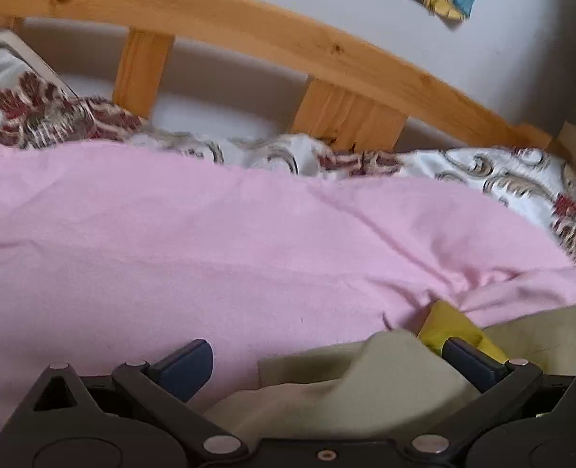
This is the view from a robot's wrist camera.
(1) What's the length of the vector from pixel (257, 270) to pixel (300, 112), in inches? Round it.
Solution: 8 in
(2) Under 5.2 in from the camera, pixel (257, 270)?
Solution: no
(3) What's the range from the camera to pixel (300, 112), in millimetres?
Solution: 346 mm
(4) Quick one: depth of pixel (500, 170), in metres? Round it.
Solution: 0.30 m
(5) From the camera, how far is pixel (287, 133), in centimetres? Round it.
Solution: 36 cm
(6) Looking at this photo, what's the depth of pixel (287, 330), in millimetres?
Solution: 174 mm
